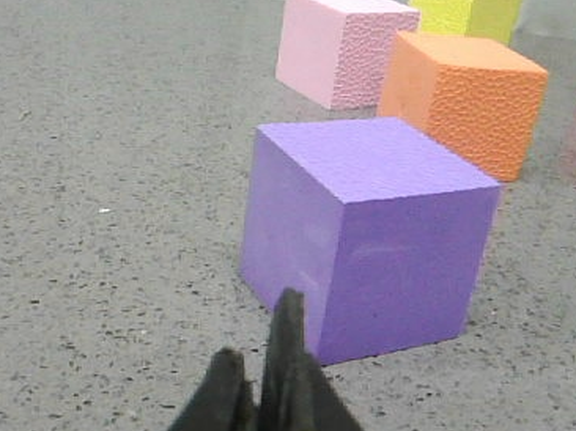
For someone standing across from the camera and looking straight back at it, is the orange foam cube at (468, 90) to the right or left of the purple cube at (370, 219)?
left
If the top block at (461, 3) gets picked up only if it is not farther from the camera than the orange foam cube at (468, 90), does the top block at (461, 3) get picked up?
no
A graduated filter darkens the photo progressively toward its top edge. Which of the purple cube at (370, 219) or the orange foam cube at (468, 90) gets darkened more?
the orange foam cube
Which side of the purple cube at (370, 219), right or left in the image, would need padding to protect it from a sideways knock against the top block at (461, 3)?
right
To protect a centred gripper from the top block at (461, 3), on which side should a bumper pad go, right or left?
right
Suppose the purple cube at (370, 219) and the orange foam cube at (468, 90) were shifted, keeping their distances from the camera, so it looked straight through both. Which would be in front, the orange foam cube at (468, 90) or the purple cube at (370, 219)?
the purple cube
